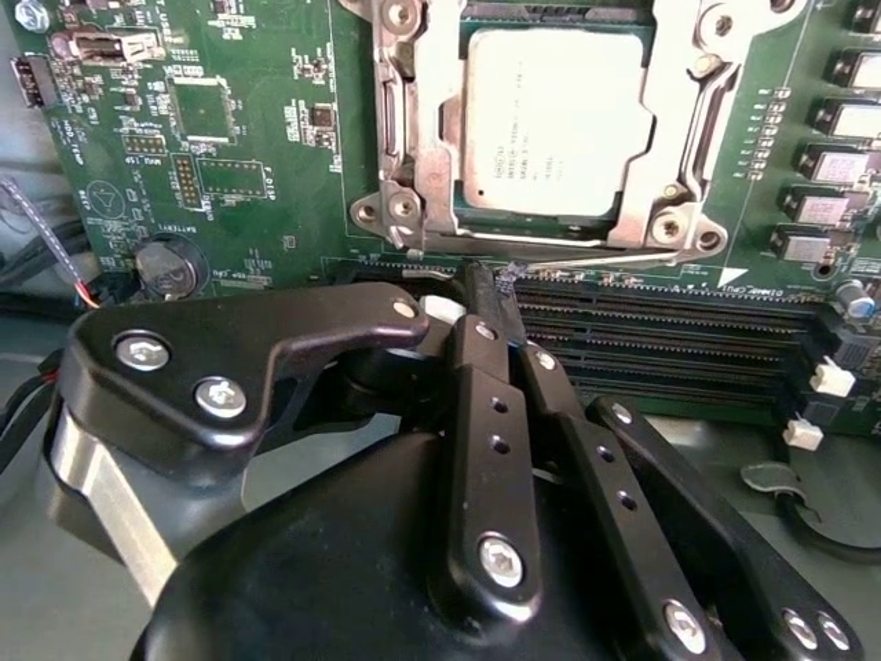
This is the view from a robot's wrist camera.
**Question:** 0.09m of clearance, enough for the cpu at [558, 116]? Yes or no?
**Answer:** Yes.

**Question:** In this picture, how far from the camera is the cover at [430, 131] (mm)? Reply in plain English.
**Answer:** The camera is separated from the cover at [430, 131] by 135mm.

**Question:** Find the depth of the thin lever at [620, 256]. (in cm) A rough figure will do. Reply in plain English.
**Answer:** The estimated depth of the thin lever at [620, 256] from the camera is 15cm.

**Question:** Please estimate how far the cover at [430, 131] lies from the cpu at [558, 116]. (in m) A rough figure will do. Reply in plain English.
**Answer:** In the real scene, the cover at [430, 131] and the cpu at [558, 116] are separated by 0.03m, point to point.

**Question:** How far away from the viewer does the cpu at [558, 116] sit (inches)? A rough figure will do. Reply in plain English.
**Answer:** The camera is separated from the cpu at [558, 116] by 5in.

